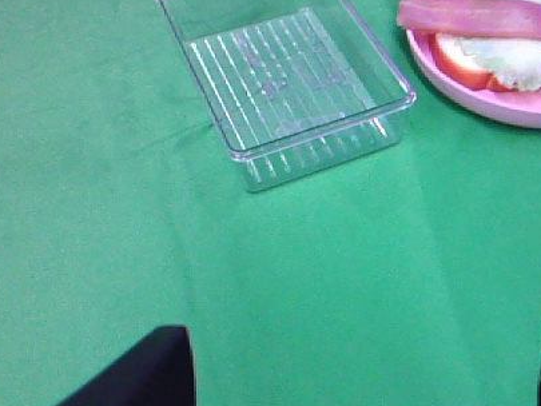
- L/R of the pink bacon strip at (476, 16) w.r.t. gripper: right
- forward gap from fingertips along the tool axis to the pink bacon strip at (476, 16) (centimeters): 43
